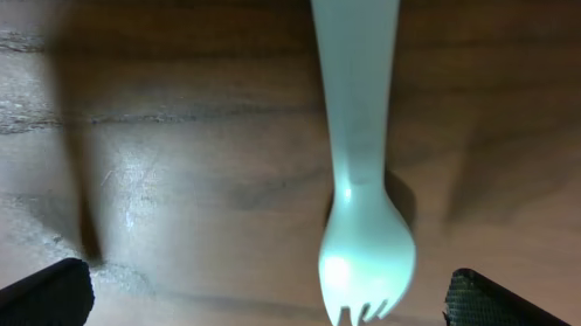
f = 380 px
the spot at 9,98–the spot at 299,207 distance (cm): 7
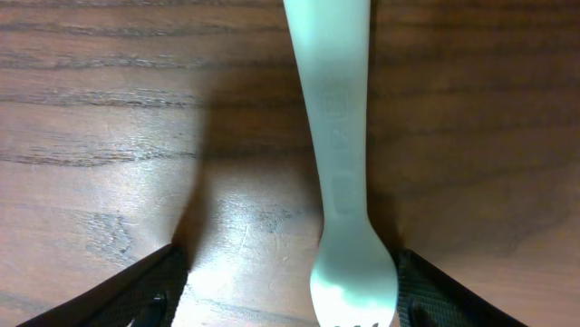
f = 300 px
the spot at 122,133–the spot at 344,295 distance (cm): 8
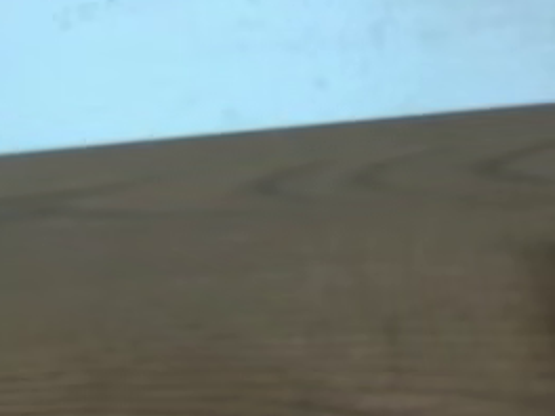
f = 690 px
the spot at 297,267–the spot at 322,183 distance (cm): 11
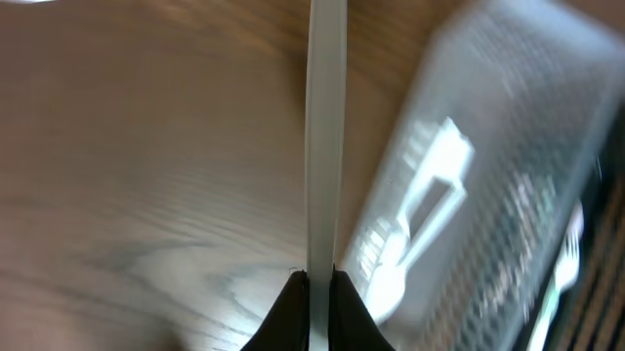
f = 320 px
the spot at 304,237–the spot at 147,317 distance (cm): 16
